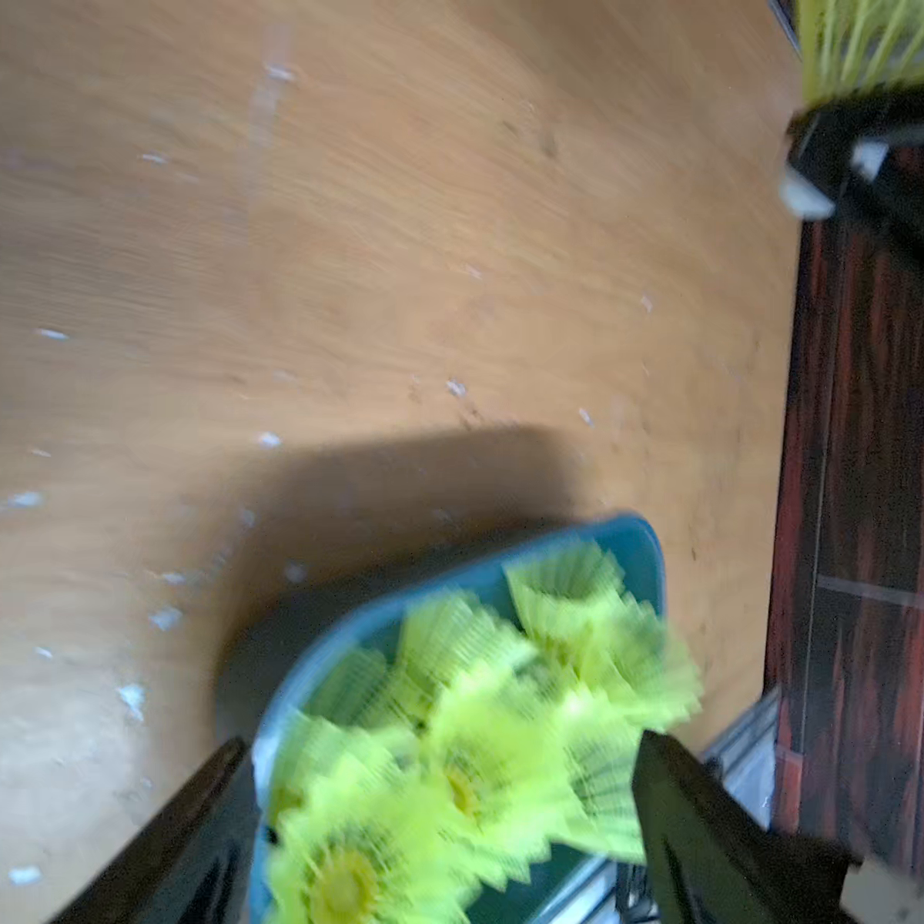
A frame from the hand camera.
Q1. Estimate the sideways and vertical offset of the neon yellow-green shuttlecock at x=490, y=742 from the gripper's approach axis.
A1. 2.5 cm to the right; 11.5 cm down

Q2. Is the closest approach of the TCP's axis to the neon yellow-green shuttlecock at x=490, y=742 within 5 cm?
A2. No

